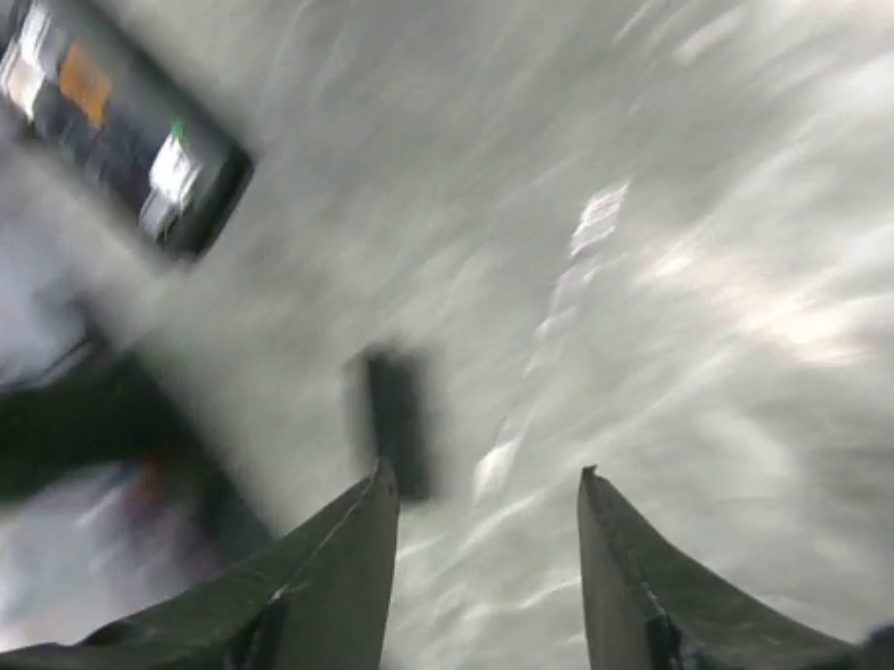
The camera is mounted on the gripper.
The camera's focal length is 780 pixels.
Question: What's the camera depth reading for the remote near column 395, row 423 in inches?
Answer: 11.1

